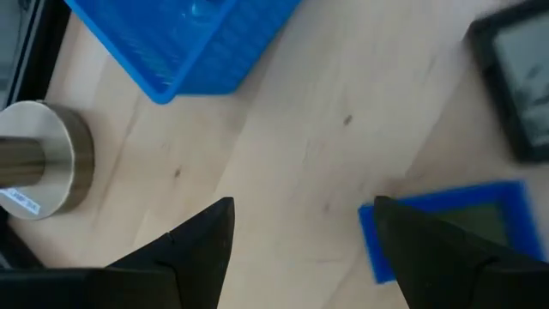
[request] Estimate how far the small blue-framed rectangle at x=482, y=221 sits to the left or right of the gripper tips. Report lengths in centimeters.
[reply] Roughly 8.2 cm to the right.
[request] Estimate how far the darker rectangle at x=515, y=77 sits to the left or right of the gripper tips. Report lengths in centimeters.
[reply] Roughly 9.1 cm to the right.
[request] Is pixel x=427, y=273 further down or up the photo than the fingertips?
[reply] In the photo, pixel x=427, y=273 appears further down.
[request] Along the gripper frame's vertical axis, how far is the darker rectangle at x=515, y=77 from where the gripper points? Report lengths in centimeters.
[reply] Move the gripper 4.7 cm up.
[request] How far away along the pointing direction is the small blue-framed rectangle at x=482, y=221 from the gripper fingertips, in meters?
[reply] About 0.010 m along the axis.
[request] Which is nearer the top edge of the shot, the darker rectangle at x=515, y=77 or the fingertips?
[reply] The darker rectangle at x=515, y=77 is nearer the top of the shot than the fingertips.
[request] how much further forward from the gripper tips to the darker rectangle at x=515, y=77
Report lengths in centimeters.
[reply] 2.5 cm along the approach axis.
